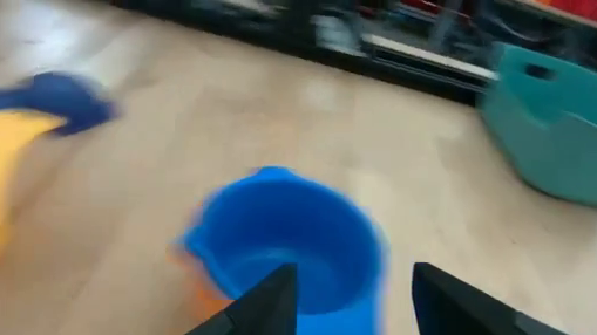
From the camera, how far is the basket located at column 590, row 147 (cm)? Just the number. 31.6
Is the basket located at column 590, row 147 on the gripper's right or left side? right
